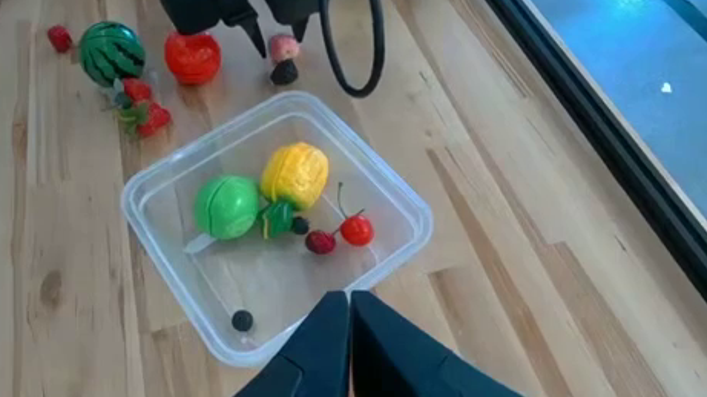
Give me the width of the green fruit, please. About 5.2 centimeters.
